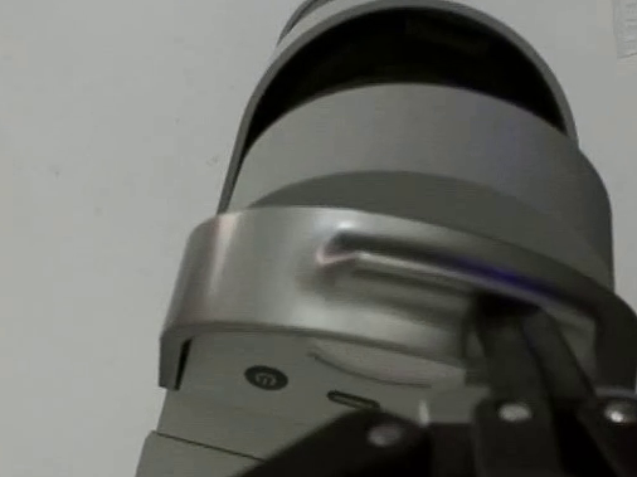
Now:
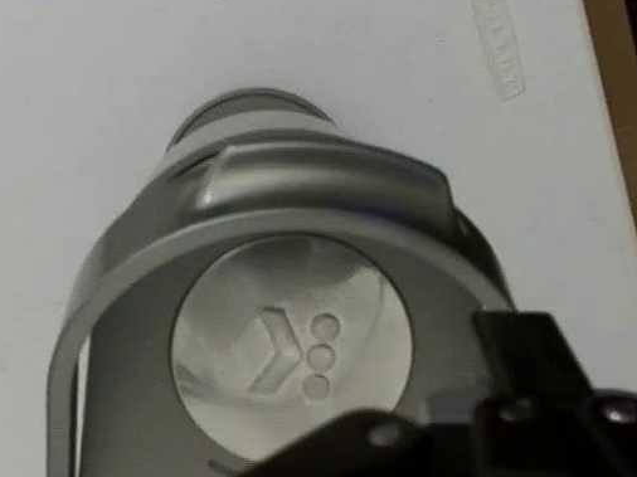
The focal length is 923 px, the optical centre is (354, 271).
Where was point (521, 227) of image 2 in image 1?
[607, 182]
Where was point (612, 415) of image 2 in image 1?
on the gripper
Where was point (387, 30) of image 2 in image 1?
out of view
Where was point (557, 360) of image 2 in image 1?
on the gripper
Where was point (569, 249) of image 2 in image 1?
out of view
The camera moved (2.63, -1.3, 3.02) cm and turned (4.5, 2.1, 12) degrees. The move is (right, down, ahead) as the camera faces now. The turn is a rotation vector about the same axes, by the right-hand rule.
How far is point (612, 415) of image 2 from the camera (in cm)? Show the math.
Same point in image 1: it moves with the camera, so can't triangulate
Estimated depth ≈ 12.7 cm
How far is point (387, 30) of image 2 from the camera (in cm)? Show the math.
Same point in image 1: out of view, so can't triangulate
Estimated depth ≈ 52.7 cm
